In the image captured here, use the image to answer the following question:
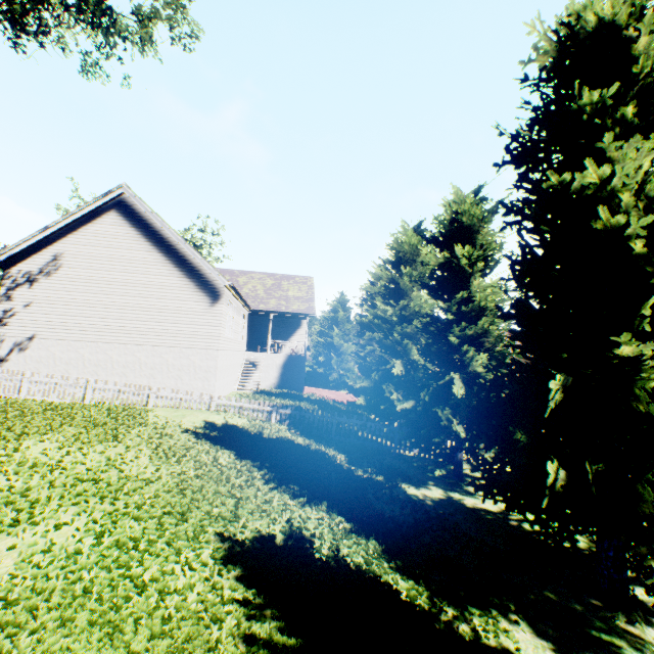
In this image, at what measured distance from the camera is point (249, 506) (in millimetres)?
6750

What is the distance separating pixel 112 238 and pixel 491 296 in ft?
57.4

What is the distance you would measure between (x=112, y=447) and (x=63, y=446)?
3.48 feet

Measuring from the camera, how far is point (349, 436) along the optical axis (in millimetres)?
14375

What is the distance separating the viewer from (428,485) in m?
10.8

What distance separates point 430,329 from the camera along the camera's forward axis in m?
11.4

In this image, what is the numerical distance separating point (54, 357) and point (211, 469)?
41.6 feet

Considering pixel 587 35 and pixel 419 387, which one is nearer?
pixel 587 35

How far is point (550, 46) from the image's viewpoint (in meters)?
6.70

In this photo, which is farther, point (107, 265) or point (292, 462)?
point (107, 265)

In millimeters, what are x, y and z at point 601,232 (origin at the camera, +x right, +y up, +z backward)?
(4372, 1506, -5211)

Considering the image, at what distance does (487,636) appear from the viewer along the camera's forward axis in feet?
15.5

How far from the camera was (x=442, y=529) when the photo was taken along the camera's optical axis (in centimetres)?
793

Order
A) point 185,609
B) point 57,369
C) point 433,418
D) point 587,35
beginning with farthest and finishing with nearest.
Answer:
point 57,369 → point 433,418 → point 587,35 → point 185,609

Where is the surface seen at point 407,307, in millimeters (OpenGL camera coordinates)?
(4255, 1057, -17344)

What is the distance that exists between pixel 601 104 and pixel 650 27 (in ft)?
4.72

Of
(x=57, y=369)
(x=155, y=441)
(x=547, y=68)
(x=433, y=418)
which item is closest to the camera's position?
(x=547, y=68)

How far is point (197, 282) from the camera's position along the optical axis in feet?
54.3

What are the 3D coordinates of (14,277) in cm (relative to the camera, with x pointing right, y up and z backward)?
(-1485, 236, -1555)

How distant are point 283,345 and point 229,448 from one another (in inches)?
672

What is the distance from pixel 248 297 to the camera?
2778 centimetres

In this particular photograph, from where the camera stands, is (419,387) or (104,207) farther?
(104,207)

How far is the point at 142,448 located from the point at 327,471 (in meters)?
5.19
